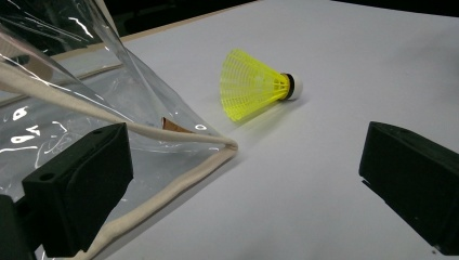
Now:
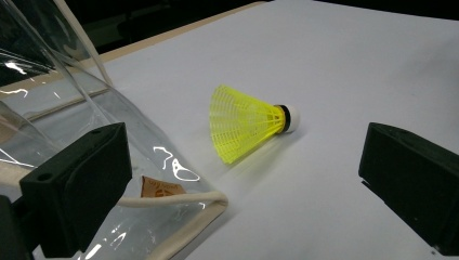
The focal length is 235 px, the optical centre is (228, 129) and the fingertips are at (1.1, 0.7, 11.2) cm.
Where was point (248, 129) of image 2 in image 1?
[255, 94]
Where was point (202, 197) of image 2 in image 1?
[215, 139]
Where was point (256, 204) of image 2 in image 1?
[262, 152]
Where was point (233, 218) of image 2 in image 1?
[242, 162]
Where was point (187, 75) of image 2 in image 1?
[197, 54]
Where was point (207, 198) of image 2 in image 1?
[219, 140]
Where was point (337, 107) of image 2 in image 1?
[337, 82]
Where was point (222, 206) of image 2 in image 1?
[232, 150]
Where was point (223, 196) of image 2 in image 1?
[233, 141]
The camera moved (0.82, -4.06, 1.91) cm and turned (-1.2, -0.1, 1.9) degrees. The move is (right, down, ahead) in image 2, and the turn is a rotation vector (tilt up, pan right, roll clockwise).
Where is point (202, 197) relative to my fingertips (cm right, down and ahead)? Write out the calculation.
In image 1: (215, 139)
Lens distortion: small
Without the rotation = (215, 139) rotated by (1.2, 0.1, -1.9) degrees = (216, 134)
Parallax in y = 134 − 197 = -63 px
Pixels from centre = 134 − 129 = 5 px
Depth = (focal length × move down − pixels from centre × move ahead) / parallax = (235 × (-4.06) − 5 × 1.91) / (-63) = (-954.1 − 9.55) / (-63) = -963.65 / (-63) = 15.3 cm
Right of the camera = (x − centre x) × depth / focal length = (202 − 228) × 15.3 / 235 = -1.7 cm
Down from the camera = (y − centre y) × depth / focal length = (197 − 129) × 15.3 / 235 = 4.4 cm
Offset = (right, down, depth) − fingertips = (-1.7, 4.4, 15.3) − (1.1, 0.7, 11.2) = (-2.8, 3.7, 4.1) cm
If I closed now, would that point be between the fingertips? no
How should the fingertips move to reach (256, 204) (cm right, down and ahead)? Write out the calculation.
In image 1: (262, 152)
Lens distortion: small
Without the rotation = (262, 152) rotated by (1.2, 0.1, -1.9) degrees = (263, 146)
Parallax in y = 146 − 204 = -58 px
Pixels from centre = 146 − 129 = 17 px
Depth = (focal length × move down − pixels from centre × move ahead) / parallax = (235 × (-4.06) − 17 × 1.91) / (-58) = (-954.1 − 32.47) / (-58) = -986.57 / (-58) = 17.0 cm
Right of the camera = (x − centre x) × depth / focal length = (256 − 228) × 17.0 / 235 = 2.0 cm
Down from the camera = (y − centre y) × depth / focal length = (204 − 129) × 17.0 / 235 = 5.4 cm
Offset = (right, down, depth) − fingertips = (2.0, 5.4, 17.0) − (1.1, 0.7, 11.2) = (0.9, 4.7, 5.8) cm
If I closed now, would that point be between the fingertips? no
